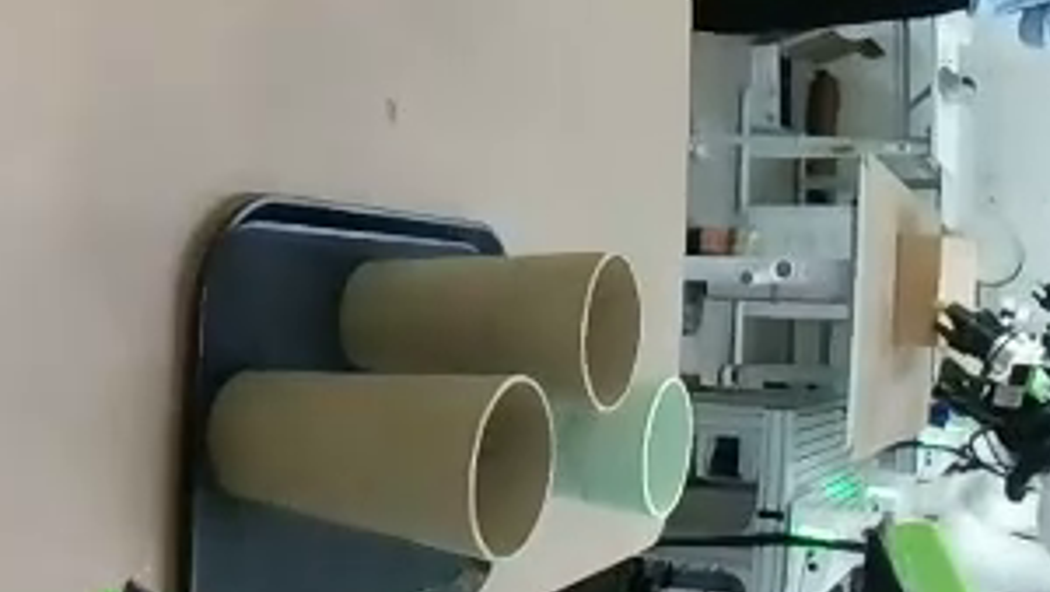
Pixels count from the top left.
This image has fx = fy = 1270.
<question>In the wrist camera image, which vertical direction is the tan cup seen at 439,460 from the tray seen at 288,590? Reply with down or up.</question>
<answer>Up</answer>
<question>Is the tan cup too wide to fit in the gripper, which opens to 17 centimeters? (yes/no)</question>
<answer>No</answer>
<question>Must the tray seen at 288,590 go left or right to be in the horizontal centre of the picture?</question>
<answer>Right</answer>
